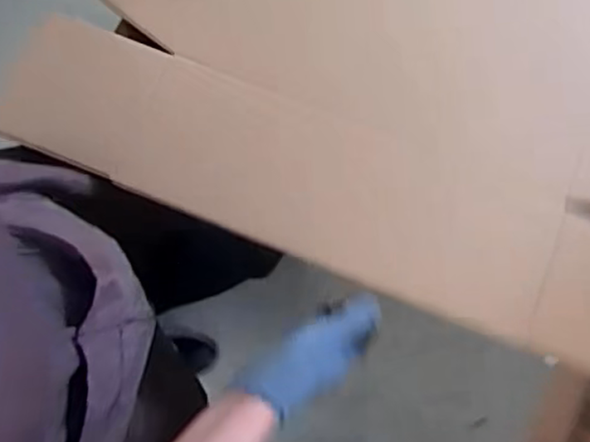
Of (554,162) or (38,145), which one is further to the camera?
(38,145)

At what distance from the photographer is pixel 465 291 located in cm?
57.0

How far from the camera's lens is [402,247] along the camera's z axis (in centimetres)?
58.1

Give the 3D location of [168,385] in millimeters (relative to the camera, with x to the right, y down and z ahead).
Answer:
(-138, 180, 779)

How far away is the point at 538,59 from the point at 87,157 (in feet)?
1.50

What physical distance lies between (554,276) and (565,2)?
27.6cm

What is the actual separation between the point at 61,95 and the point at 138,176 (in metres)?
0.11

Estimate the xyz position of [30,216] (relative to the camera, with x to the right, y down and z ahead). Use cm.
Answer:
(-21.4, -1.0, 54.9)

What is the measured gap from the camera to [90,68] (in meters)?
0.62

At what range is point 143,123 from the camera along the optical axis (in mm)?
624

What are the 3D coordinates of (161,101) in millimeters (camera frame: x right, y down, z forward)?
(-131, -124, 620)

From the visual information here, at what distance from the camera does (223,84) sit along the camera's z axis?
0.61 m

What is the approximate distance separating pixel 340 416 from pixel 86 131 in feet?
3.24

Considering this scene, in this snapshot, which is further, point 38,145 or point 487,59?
point 38,145

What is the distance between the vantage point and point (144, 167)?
619 mm

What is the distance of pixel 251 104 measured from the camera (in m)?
0.61

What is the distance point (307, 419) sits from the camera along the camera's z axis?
1.43 m

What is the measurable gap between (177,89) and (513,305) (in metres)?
0.39

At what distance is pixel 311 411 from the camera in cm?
142.7

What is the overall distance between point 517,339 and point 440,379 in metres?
0.85
